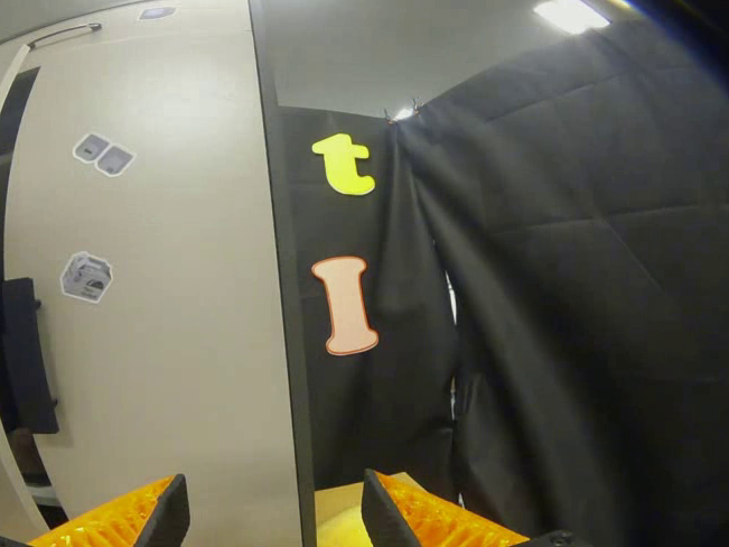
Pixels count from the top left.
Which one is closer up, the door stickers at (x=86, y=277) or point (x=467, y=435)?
the door stickers at (x=86, y=277)
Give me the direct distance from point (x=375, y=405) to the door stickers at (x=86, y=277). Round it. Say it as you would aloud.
thirty-seven inches
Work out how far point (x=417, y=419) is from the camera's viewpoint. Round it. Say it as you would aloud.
forty-one inches
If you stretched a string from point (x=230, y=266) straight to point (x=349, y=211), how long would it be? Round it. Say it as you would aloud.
thirty-four inches
